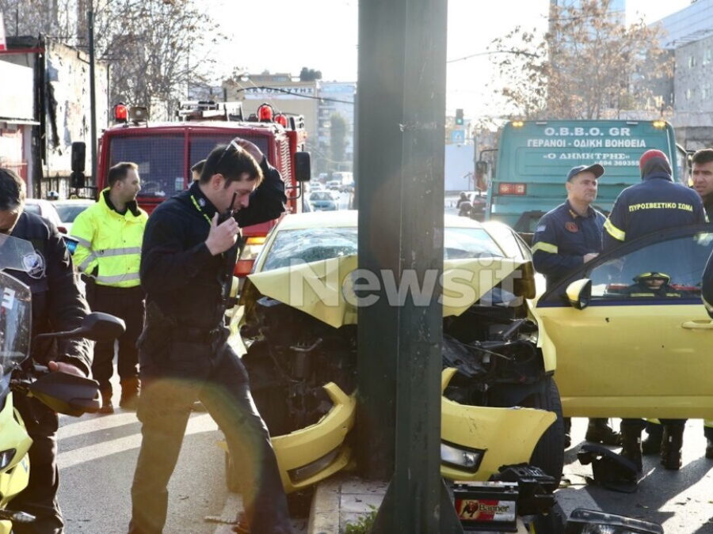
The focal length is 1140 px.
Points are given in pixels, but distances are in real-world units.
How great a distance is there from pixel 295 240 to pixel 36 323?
293 cm

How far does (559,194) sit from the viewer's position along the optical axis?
52.1ft

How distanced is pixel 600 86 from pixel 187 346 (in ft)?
141

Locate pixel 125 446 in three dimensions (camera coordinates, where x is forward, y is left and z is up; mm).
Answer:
(7185, 1460, -1137)

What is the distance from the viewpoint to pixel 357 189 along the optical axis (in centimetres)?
568

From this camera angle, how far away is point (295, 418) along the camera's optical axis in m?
5.93

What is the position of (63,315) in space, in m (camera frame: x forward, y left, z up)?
(4.25, 1.10, -0.18)

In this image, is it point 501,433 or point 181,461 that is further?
point 181,461

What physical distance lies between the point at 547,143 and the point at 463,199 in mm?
32027

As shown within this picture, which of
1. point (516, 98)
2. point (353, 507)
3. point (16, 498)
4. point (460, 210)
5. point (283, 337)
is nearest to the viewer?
point (16, 498)

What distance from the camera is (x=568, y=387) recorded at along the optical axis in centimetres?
655

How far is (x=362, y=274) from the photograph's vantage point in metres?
5.45

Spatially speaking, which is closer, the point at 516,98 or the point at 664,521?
the point at 664,521

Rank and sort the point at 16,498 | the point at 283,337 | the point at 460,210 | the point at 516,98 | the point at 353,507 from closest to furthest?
the point at 16,498 < the point at 353,507 < the point at 283,337 < the point at 460,210 < the point at 516,98

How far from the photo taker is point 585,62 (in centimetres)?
4524

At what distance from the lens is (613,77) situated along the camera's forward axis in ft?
151

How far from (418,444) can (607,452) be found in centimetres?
242

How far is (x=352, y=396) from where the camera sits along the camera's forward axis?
5590 mm

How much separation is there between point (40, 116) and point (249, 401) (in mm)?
36219

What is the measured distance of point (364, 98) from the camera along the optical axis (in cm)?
540

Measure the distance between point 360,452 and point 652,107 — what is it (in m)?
76.4

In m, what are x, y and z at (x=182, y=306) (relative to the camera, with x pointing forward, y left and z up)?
(4.49, 0.69, -0.16)

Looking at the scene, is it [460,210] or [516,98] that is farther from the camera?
[516,98]
